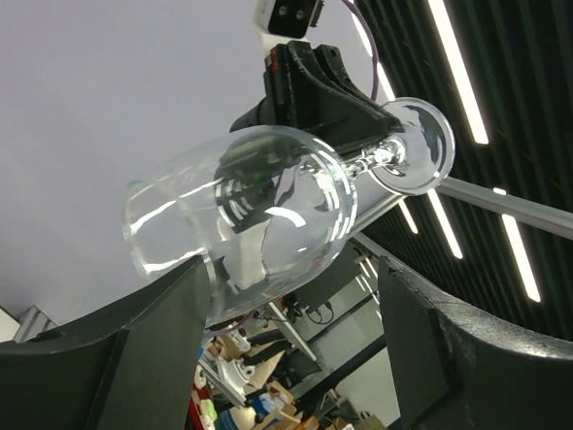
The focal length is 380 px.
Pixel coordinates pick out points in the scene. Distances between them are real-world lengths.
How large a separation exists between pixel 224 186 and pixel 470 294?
4.52 meters

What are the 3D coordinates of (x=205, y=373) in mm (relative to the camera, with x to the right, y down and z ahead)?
(-274, 534, 1273)

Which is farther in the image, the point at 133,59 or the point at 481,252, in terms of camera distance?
the point at 481,252

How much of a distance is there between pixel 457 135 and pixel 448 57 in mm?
606

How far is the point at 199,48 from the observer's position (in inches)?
29.50

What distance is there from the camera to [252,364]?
1.53m

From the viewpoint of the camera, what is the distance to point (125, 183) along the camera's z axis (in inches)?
31.05

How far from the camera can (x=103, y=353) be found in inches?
2.64

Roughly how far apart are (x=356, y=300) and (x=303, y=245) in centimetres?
575.8

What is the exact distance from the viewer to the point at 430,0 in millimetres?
2078

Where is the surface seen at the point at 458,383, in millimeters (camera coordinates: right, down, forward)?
(33, 33, 72)

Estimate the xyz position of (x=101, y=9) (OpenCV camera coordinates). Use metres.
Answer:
(-0.335, -0.373, 0.685)

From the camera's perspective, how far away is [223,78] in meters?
0.78

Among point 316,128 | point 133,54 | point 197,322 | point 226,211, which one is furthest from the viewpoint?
point 133,54

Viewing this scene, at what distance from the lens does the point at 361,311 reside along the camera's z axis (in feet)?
18.11

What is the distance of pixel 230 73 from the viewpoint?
78.1 cm

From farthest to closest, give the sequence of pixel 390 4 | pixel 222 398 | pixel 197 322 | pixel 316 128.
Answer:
pixel 390 4, pixel 222 398, pixel 316 128, pixel 197 322

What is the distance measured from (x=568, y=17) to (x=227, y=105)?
1.59 meters

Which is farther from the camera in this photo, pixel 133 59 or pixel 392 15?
pixel 392 15

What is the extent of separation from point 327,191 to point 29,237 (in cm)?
80.6

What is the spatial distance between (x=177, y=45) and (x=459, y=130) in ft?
7.60

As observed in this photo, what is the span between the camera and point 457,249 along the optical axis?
370.7cm
